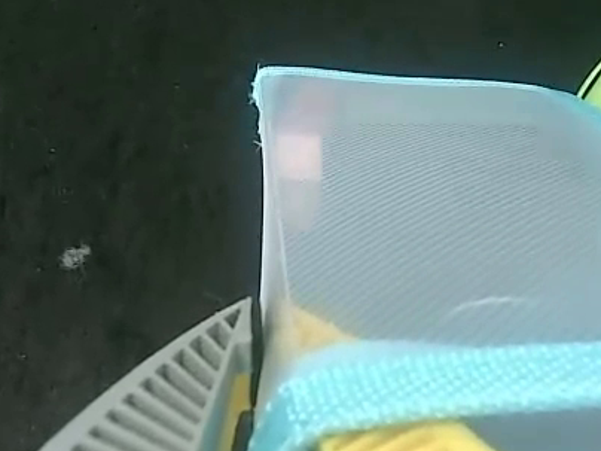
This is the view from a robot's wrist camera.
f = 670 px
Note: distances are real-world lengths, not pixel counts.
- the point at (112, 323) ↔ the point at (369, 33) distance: 7.6 in
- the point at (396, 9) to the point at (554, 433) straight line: 11.5 in
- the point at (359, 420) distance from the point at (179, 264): 9.4 in
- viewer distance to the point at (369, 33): 13.8 in
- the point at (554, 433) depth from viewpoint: 4.1 in
